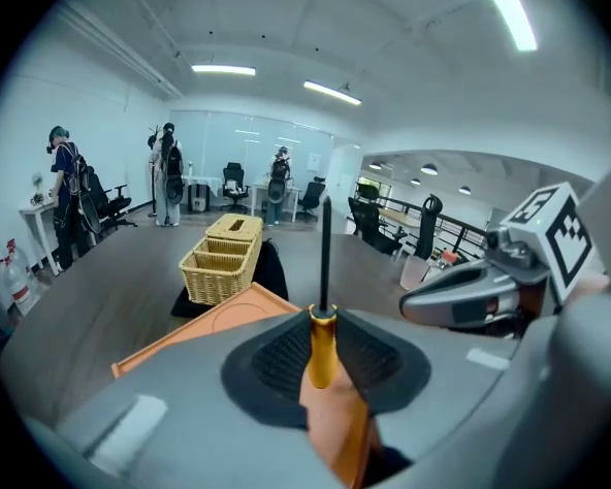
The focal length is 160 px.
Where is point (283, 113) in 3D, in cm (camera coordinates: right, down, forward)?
(-57.9, -307.2, 297.2)

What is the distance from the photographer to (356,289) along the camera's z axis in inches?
16.50

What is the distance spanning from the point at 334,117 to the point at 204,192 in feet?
11.923

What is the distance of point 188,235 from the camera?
0.525 m

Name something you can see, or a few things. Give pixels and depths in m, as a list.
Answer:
- screwdriver (321, 358): 0.122 m

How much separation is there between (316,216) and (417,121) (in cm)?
320.0

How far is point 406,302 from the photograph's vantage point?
0.408 feet

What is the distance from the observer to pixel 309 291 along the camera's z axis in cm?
39.2

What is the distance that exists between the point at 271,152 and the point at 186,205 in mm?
2334

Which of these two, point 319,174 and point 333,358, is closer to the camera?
point 333,358

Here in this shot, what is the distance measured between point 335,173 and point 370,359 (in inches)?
175.57

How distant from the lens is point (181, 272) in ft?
1.129

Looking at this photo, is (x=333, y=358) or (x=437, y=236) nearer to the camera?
(x=333, y=358)

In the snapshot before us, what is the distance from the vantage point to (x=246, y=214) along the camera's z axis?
3.219 metres

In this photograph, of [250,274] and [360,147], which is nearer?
[250,274]

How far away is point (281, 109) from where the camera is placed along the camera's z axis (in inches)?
114.74

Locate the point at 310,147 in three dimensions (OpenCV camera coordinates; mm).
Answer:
(87, -2443, 3468)

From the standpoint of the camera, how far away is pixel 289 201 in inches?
138.36
